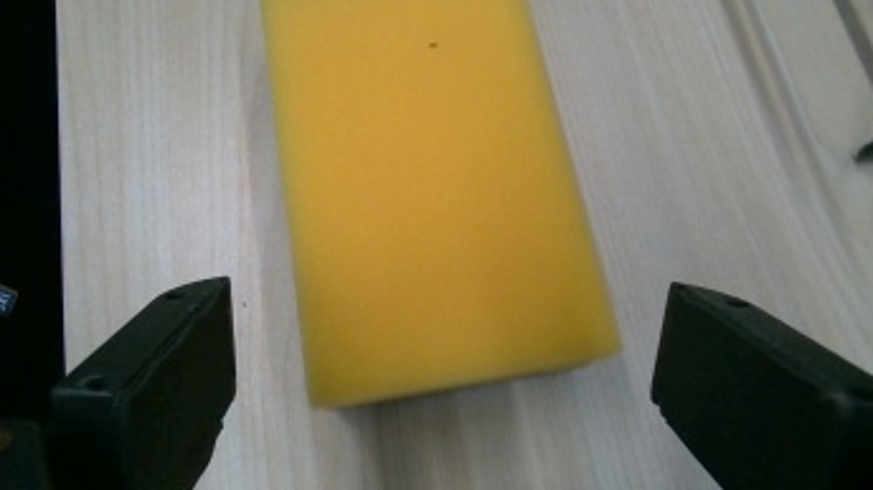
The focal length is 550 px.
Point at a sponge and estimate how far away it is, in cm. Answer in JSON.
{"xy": [430, 176], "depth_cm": 13.2}
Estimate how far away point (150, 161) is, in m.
0.172
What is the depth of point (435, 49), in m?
0.140
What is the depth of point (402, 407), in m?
0.151
